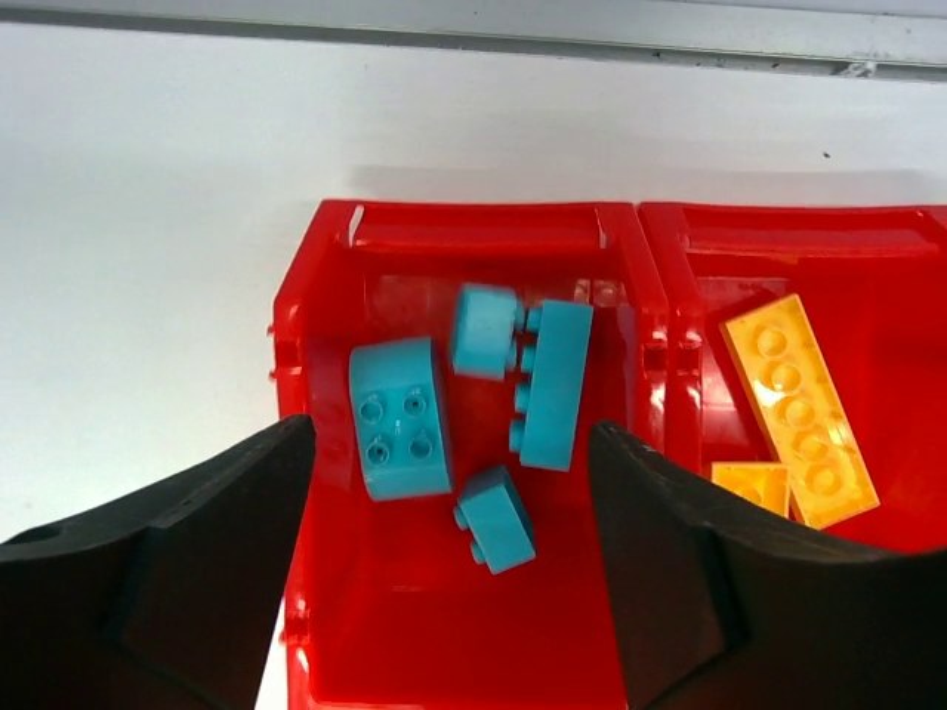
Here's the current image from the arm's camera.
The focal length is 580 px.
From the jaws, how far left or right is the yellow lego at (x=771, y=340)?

Right 0.127 meters.

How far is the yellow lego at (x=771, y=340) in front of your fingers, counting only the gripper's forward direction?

0.073 meters.

